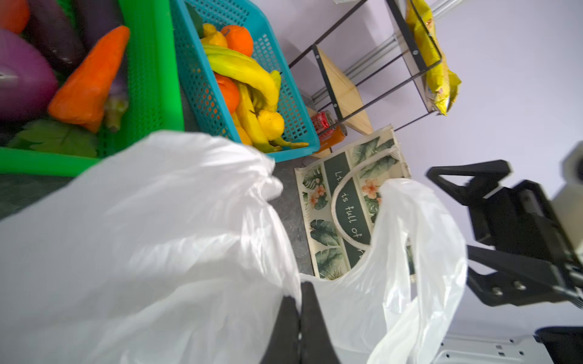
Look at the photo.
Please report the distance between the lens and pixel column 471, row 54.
63.4 cm.
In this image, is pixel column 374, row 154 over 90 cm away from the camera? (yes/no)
No.
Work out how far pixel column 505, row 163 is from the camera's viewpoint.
23.0 cm.
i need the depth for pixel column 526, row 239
19.8 cm.
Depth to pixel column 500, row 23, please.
59.6 cm.
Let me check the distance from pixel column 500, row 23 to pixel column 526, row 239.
72.9 cm.
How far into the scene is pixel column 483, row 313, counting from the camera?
62.2 cm.
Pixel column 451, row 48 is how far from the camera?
65.8 cm.
